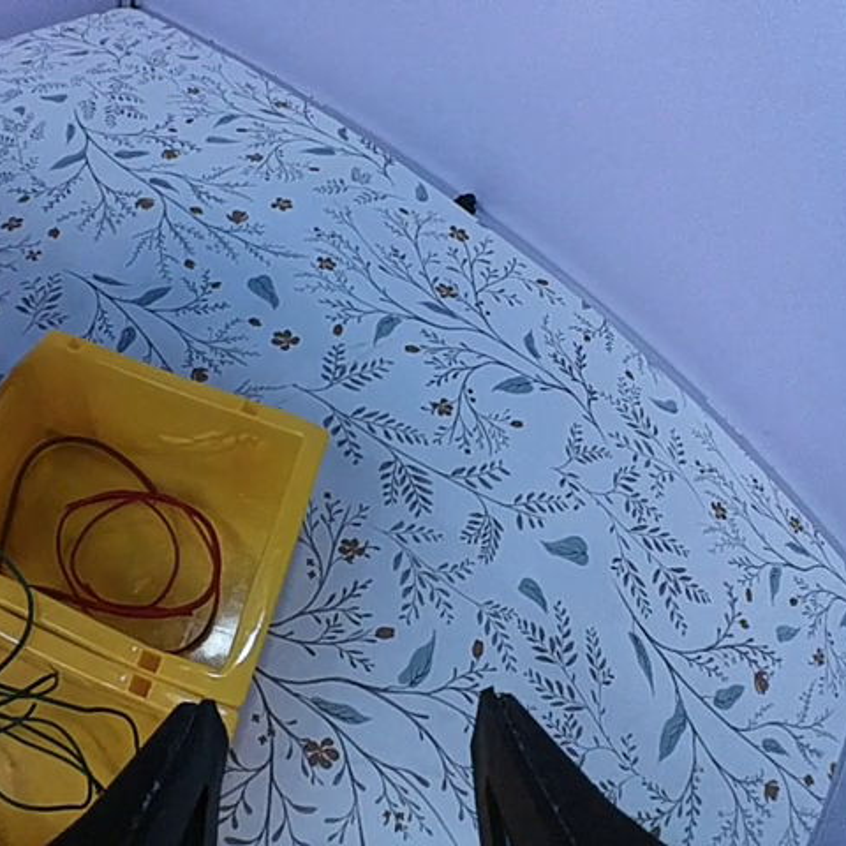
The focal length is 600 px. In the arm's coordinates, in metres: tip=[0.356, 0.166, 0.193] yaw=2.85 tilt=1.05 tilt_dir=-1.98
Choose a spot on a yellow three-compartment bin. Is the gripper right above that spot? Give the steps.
Yellow three-compartment bin: at (235, 457)
Spot straight below the gripper: (266, 758)
Offset right in the picture ~ -0.021 m
Offset up in the picture ~ 0.127 m
Picture right, in the arm's axes = (cos(yaw), sin(yaw)) = (cos(2.85), sin(2.85)) = (-0.958, 0.287)
Picture up, in the arm's axes = (-sin(yaw), cos(yaw)) = (-0.287, -0.958)
Move = offset right * picture right + offset up * picture up = -0.021 * (-0.958, 0.287) + 0.127 * (-0.287, -0.958) = (-0.016, -0.128) m
New position = tip + move = (0.356, 0.166) + (-0.016, -0.128) = (0.340, 0.038) m
Distance to move = sqrt((-0.016)**2 + (-0.128)**2) = 0.129 m
Lined up (within 0.02 m)? 0.129 >= 0.02, so no
